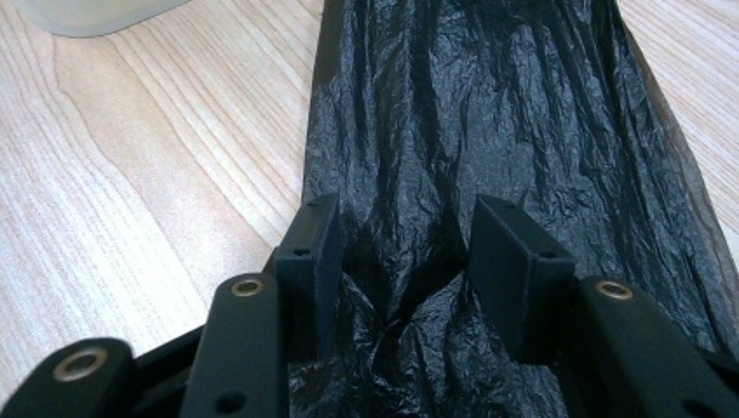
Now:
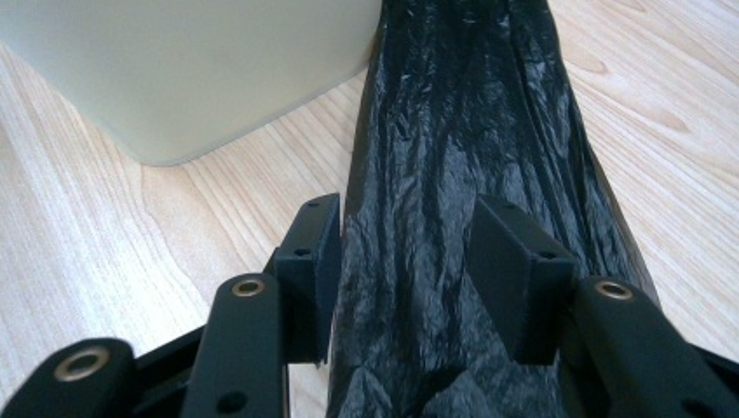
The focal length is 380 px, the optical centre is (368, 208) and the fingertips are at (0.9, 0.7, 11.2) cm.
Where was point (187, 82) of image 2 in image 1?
out of view
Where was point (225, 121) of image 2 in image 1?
out of view
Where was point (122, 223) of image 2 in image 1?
[28, 104]
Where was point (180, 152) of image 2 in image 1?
[100, 14]
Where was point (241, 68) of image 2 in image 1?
out of view
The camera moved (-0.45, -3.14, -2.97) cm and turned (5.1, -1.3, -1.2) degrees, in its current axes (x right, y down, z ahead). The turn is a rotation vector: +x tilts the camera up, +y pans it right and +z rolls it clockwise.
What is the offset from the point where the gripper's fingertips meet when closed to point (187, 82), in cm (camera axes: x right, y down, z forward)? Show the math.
In image 1: out of view, so can't triangulate
Depth ≈ 13.8 cm
Right of the camera = (x − centre x) × depth / focal length = (187 − 368) × 13.8 / 380 = -6.6 cm
Down from the camera = (y − centre y) × depth / focal length = (82 − 208) × 13.8 / 380 = -4.6 cm
From the fingertips = (right, down, depth) − fingertips = (-6.6, -4.6, 13.8) − (0.9, 0.7, 11.2) = (-7.5, -5.3, 2.6) cm
Would closing now pinch that exact spot? no
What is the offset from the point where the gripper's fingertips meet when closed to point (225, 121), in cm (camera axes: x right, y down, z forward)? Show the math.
In image 1: out of view, so can't triangulate
Depth ≈ 16.5 cm
Right of the camera = (x − centre x) × depth / focal length = (225 − 368) × 16.5 / 380 = -6.2 cm
Down from the camera = (y − centre y) × depth / focal length = (121 − 208) × 16.5 / 380 = -3.8 cm
From the fingertips = (right, down, depth) − fingertips = (-6.2, -3.8, 16.5) − (0.9, 0.7, 11.2) = (-7.1, -4.5, 5.3) cm
Would closing now pinch that exact spot? no
